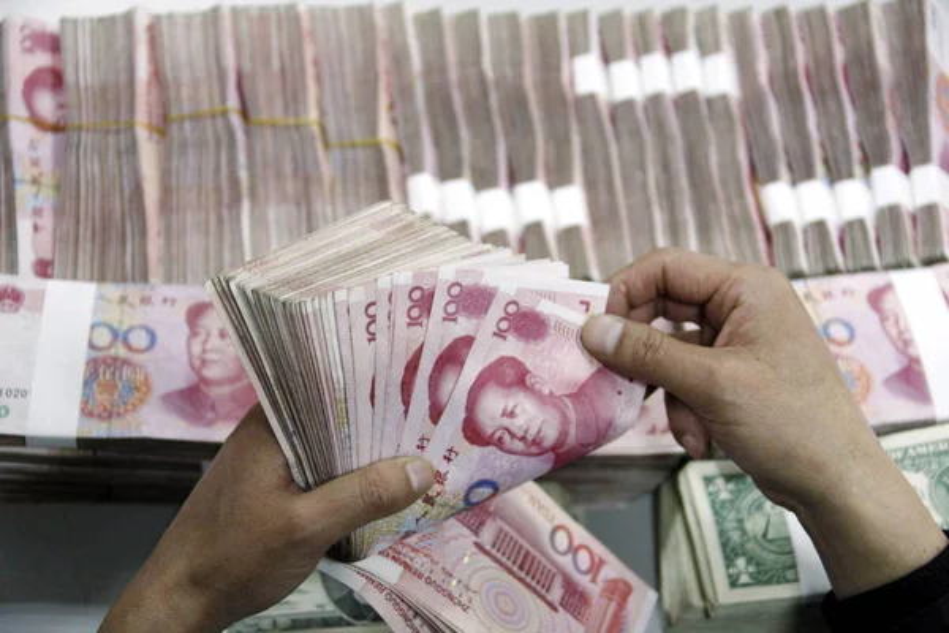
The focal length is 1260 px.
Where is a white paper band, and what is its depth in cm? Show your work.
Position in the image: (60, 364)
Edge pixels: (49, 445), (71, 282)
Apparent size = sqrt((71 - 49)^2 + (445 - 282)^2) = 164 px
Real size ≈ 7.3 cm
Distance = focal length * real size / apparent size = 1260 * 7.3 / 164 = 56.1 cm
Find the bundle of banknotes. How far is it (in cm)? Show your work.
Position in the image: (419, 361)
Edge pixels: (214, 301), (635, 415)
Apparent size = sqrt((635 - 214)^2 + (415 - 301)^2) = 436 px
Real size ≈ 16.1 cm
Distance = focal length * real size / apparent size = 1260 * 16.1 / 436 = 46.5 cm
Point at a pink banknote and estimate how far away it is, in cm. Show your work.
Position in the image: (524, 399)
Edge pixels: (426, 523), (606, 288)
Apparent size = sqrt((606 - 426)^2 + (523 - 288)^2) = 296 px
Real size ≈ 11.2 cm
Distance = focal length * real size / apparent size = 1260 * 11.2 / 296 = 47.7 cm
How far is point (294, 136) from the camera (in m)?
0.630
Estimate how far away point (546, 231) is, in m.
0.630
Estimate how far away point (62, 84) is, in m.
0.635
